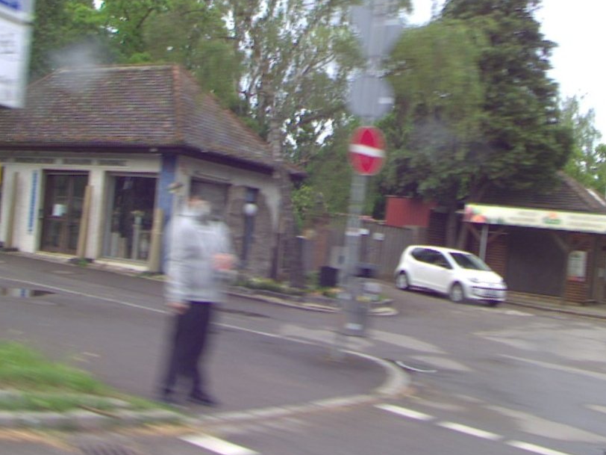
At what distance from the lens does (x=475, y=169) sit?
25537 millimetres

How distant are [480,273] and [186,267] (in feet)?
54.2

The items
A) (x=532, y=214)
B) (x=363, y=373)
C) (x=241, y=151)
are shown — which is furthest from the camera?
(x=532, y=214)

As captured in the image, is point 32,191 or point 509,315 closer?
point 509,315

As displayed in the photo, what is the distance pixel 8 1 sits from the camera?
6182 millimetres

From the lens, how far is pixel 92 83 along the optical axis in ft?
75.8

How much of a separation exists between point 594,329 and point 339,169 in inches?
294

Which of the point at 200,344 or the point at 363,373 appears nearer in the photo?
the point at 200,344

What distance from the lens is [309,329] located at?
42.3 feet

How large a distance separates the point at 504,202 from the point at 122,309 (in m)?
18.9

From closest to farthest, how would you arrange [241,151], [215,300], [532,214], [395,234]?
[215,300], [241,151], [532,214], [395,234]

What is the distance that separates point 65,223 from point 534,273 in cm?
1625

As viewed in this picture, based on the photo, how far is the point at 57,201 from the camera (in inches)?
958

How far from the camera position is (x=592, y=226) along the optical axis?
22.9m

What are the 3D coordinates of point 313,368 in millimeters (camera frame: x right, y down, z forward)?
(125, 1583, 8536)

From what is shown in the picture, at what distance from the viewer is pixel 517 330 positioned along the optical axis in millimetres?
16184

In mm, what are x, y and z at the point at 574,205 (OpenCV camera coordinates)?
(9533, -736, 25882)

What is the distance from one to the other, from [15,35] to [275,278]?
488 inches

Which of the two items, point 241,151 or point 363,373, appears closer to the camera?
point 363,373

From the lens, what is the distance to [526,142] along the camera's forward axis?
79.9 ft

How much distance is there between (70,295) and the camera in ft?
40.6

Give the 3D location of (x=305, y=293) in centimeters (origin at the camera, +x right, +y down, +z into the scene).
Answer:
(5, 143, 1646)

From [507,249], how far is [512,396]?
62.3 ft
